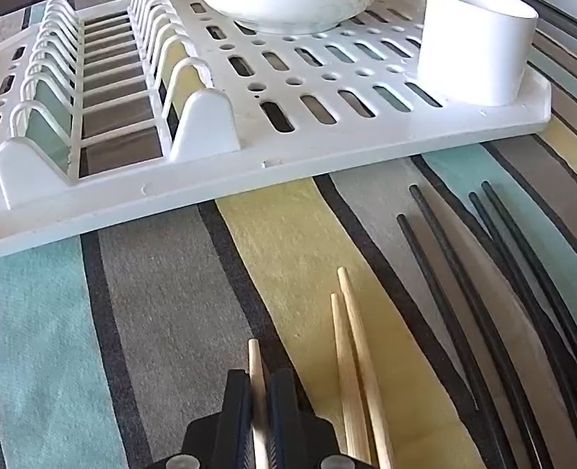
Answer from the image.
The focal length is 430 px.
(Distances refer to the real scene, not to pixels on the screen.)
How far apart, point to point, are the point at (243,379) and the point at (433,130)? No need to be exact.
16 centimeters
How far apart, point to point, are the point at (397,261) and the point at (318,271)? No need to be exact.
3 centimeters
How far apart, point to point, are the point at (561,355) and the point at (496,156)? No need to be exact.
12 centimeters
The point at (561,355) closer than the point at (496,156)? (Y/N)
Y
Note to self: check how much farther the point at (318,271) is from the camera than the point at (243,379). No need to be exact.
5 centimeters
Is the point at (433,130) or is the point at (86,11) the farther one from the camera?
The point at (86,11)
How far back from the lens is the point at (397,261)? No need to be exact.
16 centimeters
